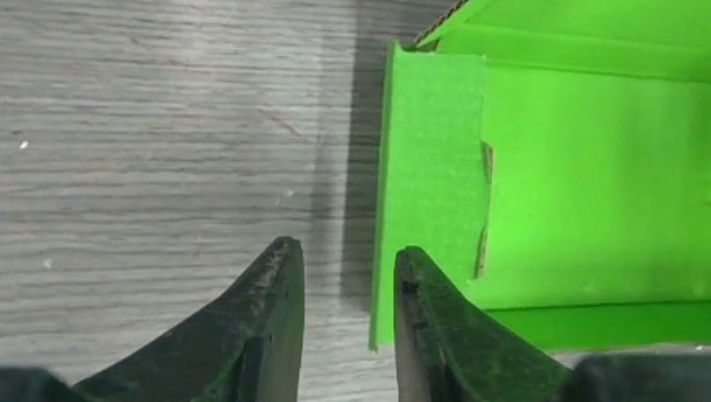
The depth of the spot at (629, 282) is 233 mm.
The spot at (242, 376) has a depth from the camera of 80 mm.
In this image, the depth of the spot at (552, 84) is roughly 212 mm.
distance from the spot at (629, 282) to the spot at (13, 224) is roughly 185 mm
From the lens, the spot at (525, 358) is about 85 mm away.
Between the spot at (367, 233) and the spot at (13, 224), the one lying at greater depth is the spot at (367, 233).
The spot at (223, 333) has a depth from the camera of 94 mm.
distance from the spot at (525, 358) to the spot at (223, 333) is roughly 39 mm
